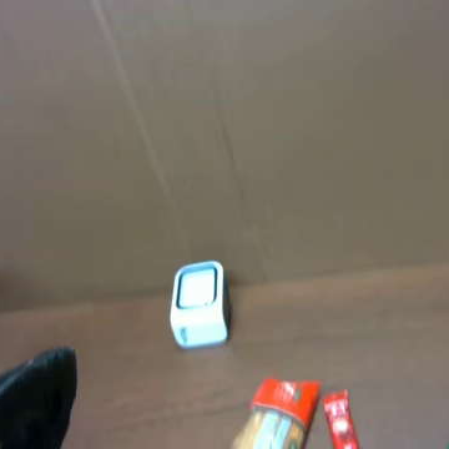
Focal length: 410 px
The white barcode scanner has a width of 10 cm.
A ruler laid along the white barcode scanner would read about 14 cm.
